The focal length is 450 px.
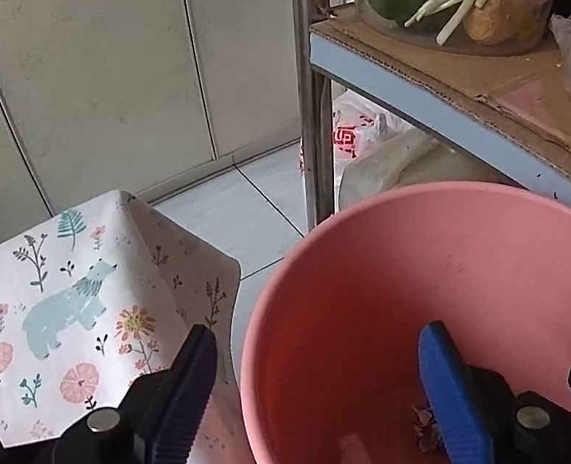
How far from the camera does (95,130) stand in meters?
0.829

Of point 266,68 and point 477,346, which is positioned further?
point 266,68

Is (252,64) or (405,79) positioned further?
(252,64)

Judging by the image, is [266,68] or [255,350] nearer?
[255,350]

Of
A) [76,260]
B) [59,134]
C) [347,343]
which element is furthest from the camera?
[59,134]

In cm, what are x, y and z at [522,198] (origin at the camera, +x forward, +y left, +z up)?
(23.8, -13.9, 2.0)

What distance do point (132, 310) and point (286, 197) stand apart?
31.95 inches

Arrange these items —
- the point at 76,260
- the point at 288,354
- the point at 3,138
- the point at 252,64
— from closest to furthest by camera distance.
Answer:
1. the point at 288,354
2. the point at 76,260
3. the point at 3,138
4. the point at 252,64

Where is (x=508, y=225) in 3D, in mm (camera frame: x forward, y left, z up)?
(252, -136, 3)

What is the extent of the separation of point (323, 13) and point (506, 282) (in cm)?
30.8

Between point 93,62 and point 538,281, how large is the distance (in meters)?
0.797

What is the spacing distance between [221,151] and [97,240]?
804 mm

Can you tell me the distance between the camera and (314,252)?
228mm

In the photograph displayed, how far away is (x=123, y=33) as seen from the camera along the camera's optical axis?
2.436 feet

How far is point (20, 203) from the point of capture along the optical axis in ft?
2.674

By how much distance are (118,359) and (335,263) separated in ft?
0.402

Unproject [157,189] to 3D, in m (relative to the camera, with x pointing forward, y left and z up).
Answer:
(0.991, 0.292, 0.095)

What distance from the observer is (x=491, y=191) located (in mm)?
244

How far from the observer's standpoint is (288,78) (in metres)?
1.000

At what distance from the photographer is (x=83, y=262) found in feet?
0.798

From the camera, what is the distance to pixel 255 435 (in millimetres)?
158

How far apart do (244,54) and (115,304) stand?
2.636 ft

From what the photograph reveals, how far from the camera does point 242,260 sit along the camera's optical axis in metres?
0.897
